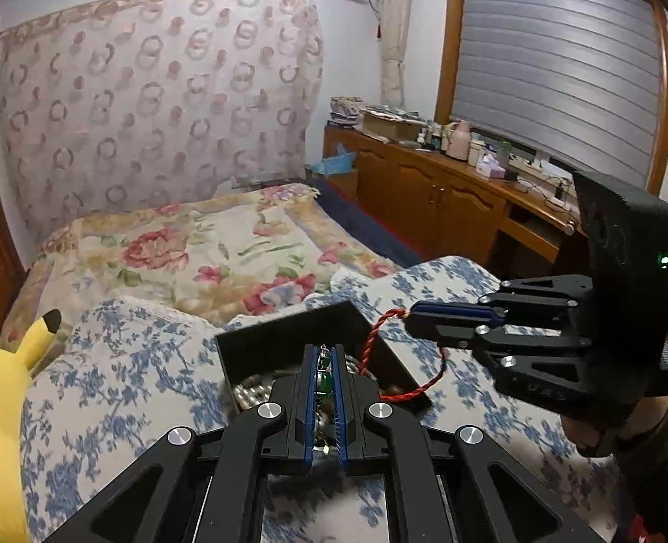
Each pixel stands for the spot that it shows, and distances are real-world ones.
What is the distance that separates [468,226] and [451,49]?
128.2cm

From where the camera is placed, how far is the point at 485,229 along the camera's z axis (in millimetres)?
1270

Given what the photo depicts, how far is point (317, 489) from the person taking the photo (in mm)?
175

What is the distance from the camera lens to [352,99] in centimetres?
204.3

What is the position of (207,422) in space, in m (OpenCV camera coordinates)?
(-0.107, 0.128, 0.207)

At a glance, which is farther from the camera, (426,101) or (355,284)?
(426,101)

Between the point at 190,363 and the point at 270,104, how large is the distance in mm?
1992

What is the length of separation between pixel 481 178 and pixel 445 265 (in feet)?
3.504

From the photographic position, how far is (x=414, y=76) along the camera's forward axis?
5.711 ft

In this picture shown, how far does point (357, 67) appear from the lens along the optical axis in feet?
6.325

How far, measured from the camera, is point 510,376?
11.2 centimetres

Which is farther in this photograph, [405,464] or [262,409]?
[262,409]

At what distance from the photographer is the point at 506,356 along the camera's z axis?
124mm

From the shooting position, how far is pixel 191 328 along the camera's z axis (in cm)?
59.6

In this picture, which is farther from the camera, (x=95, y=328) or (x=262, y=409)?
(x=95, y=328)

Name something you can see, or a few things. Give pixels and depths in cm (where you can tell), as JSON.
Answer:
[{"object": "green pendant", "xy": [324, 381]}, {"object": "black box", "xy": [278, 338], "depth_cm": 24.8}]

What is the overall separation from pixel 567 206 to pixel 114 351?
1.850 metres

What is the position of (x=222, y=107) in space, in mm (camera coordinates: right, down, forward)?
(-728, -1101, 1617)
